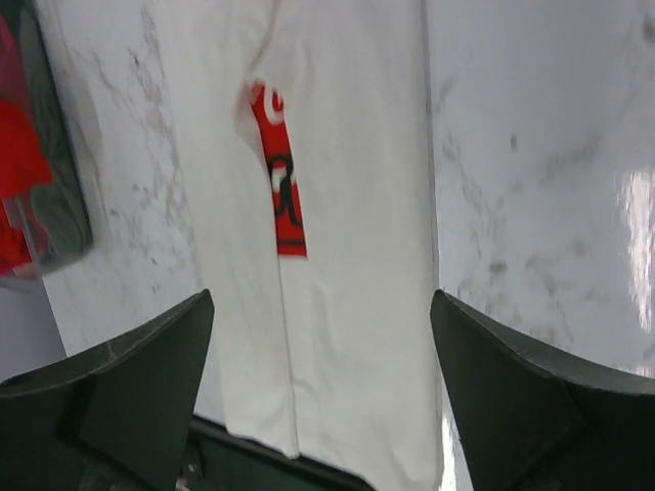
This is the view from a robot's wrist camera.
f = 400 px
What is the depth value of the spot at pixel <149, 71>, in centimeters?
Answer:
Around 40.5 centimeters
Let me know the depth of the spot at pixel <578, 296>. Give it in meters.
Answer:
Around 0.249 meters
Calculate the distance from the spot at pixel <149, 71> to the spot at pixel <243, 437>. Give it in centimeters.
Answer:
Around 43.5 centimeters
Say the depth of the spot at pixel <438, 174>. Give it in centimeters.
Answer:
Around 27.6 centimeters
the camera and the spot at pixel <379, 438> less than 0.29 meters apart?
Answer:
No
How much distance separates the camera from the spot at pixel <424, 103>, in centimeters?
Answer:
Around 26.9 centimeters
